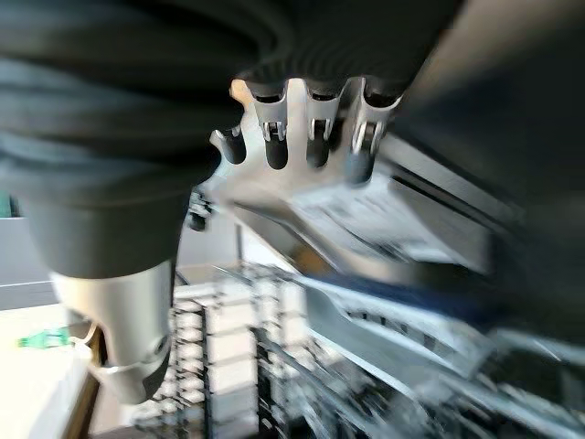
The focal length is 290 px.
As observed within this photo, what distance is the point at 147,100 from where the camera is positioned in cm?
4.8

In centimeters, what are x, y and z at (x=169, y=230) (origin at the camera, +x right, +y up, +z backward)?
(-2.7, 0.1, -7.3)

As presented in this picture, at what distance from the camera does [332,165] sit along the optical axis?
195mm

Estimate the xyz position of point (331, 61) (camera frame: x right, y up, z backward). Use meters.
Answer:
(0.012, 0.040, -0.068)

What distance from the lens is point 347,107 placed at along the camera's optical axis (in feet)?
0.520

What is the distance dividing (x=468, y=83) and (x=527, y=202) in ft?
0.251

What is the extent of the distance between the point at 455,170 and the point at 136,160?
0.561 ft

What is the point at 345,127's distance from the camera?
0.167 m

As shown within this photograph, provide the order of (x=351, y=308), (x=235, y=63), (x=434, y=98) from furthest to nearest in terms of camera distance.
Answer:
1. (x=351, y=308)
2. (x=434, y=98)
3. (x=235, y=63)

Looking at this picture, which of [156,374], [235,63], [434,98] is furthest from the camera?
[434,98]

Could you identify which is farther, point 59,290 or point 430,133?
point 430,133

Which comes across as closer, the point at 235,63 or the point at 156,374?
the point at 235,63

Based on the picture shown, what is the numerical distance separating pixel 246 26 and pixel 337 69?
0.029m

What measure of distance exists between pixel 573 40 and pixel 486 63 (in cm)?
2.8

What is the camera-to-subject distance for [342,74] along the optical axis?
0.074 m

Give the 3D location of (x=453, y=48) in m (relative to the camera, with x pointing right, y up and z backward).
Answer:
(0.075, 0.079, -0.124)

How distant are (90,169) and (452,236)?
193mm

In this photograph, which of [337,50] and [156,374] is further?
[156,374]

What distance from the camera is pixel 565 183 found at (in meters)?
0.140

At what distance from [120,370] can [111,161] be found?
0.065 meters

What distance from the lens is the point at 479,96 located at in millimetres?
132

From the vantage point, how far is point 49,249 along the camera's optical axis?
0.061 m

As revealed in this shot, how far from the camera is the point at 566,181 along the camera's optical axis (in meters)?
0.139
